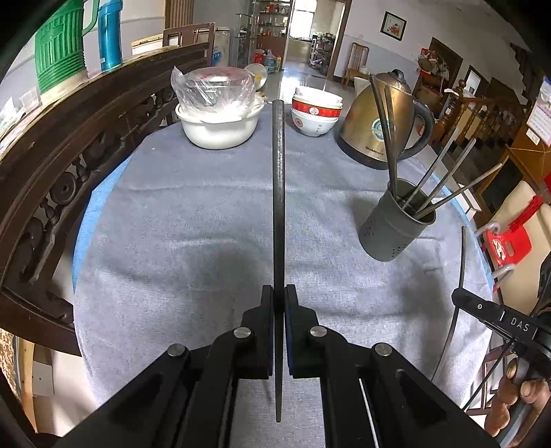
1. Point to a dark chopstick, then give the depth in cm.
278,192, 10.2 cm
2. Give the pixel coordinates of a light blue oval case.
No light blue oval case in view
3. Straight-line distance, pixel 258,111 to pixel 394,116, in cm? Digits only.
27.5
